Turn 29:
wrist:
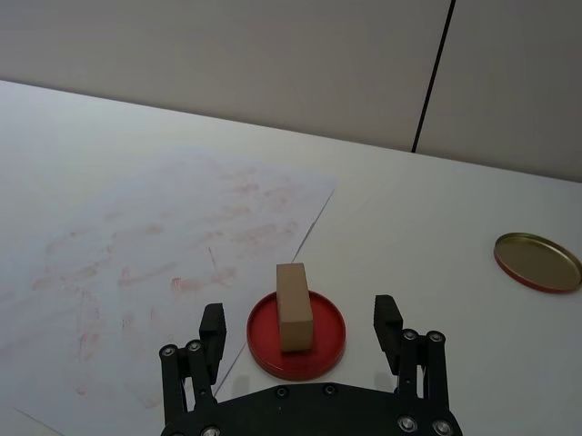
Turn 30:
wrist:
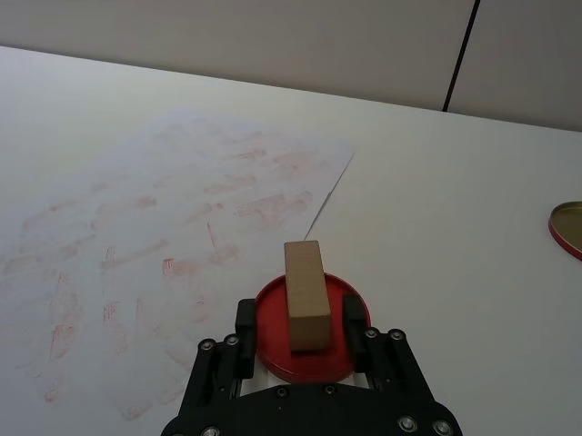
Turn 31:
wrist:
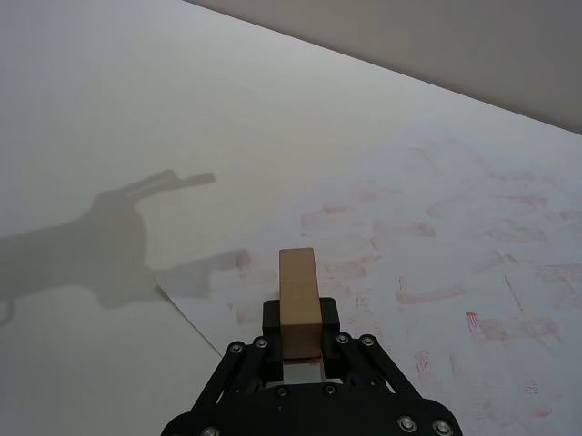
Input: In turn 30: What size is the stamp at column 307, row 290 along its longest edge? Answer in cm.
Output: 5.4 cm.
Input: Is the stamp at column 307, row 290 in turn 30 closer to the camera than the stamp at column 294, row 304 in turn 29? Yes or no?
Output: Yes.
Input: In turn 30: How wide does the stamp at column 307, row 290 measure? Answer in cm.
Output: 1.9 cm.
